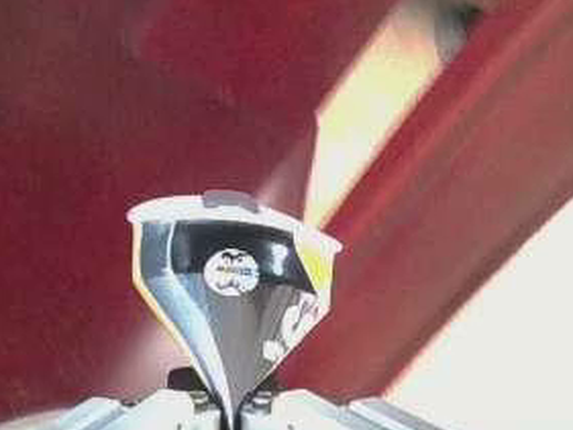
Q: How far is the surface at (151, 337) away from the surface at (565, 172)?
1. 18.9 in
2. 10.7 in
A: 2
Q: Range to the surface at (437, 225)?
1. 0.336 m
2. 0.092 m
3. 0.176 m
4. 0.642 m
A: 1
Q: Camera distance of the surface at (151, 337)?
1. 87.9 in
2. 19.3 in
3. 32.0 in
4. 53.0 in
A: 2
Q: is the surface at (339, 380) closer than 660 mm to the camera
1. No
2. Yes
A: 2
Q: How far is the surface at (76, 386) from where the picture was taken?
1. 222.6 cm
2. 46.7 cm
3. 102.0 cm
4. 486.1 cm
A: 2
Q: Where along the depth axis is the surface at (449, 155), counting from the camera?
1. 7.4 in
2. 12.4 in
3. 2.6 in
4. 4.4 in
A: 2
